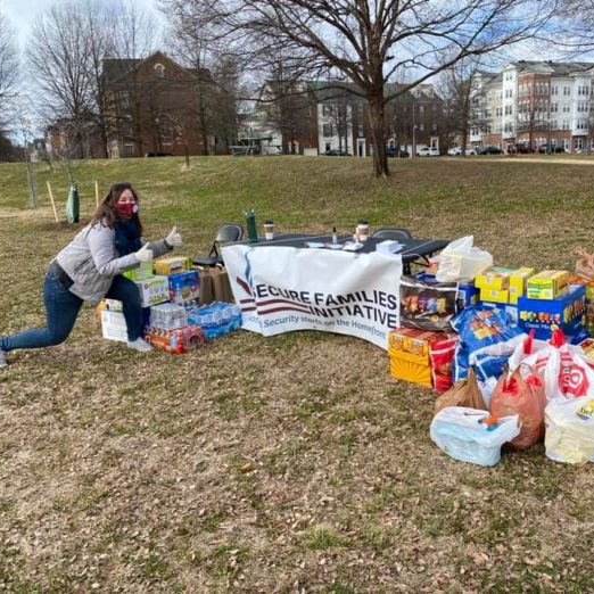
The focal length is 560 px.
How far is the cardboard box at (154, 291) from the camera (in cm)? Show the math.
Edge pixels: (140, 293), (169, 288)
Physical span ≈ 28.1 cm
Span in the image = √((169 - 140)² + (293 - 288)²) = 29 px
Depth = focal length · physical span / span in the image = 560 · 28.1 / 29 = 542.6 cm
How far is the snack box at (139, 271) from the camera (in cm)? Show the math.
Edge pixels: (123, 274), (152, 265)
Physical span ≈ 29.1 cm
Span in the image = √((152 - 123)² + (274 - 265)²) = 30 px
Depth = focal length · physical span / span in the image = 560 · 29.1 / 30 = 543.2 cm
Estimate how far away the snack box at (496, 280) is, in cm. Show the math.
Edge pixels: (475, 279), (509, 281)
Physical span ≈ 24.9 cm
Span in the image = √((509 - 475)² + (281 - 279)²) = 34 px
Depth = focal length · physical span / span in the image = 560 · 24.9 / 34 = 410.1 cm
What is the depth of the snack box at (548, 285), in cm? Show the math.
Edge pixels: (526, 284), (568, 284)
Physical span ≈ 28.9 cm
Span in the image = 568 - 526 = 42 px
Depth = focal length · physical span / span in the image = 560 · 28.9 / 42 = 385.3 cm
